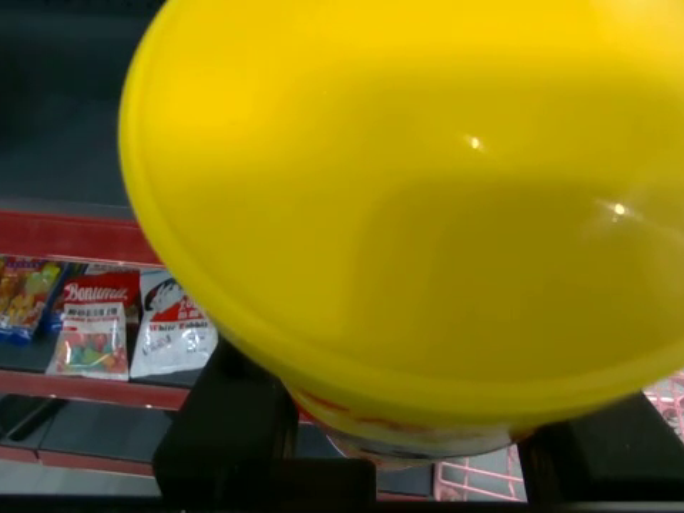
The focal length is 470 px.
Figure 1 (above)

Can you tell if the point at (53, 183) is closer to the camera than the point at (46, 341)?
Yes.
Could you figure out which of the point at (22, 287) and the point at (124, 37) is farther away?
The point at (22, 287), it's more distant.
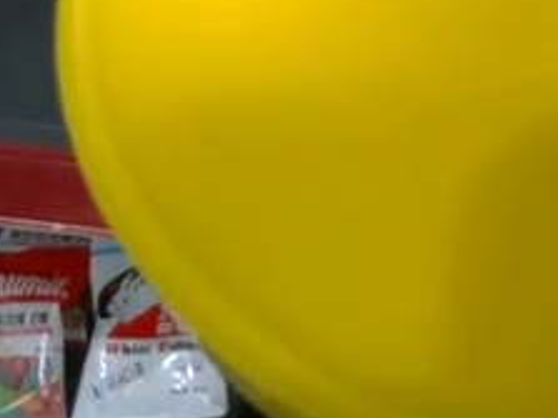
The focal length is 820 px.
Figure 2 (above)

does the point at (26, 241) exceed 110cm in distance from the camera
No.
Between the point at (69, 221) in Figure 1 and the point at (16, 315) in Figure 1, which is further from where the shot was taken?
The point at (16, 315) in Figure 1 is the farther one.
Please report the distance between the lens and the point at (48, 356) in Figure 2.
The depth is 77.3cm.
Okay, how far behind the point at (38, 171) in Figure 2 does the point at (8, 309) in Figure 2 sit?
Something like 41.2cm.
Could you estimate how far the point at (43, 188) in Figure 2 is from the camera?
About 38.6cm.
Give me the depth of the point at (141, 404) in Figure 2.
The depth is 74.3cm.
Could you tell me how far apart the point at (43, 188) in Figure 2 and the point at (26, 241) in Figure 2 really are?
roughly 47.9cm
